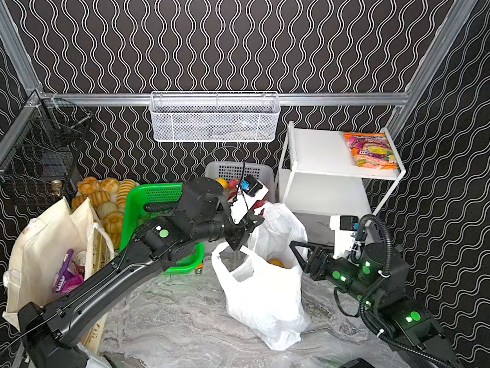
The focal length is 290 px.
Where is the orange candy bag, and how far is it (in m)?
(369, 150), 0.812 m
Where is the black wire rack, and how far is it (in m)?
(38, 162), 0.941 m
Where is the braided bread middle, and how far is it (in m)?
(108, 195), 1.164 m
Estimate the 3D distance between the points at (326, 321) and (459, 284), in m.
0.348
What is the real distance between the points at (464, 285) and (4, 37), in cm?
138.1
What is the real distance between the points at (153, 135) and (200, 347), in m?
0.660
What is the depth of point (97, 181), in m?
1.201
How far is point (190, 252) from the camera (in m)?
0.520
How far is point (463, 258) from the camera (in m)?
0.748
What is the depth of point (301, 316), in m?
0.700
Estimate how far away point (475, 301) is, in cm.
70.3
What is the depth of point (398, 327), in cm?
47.2
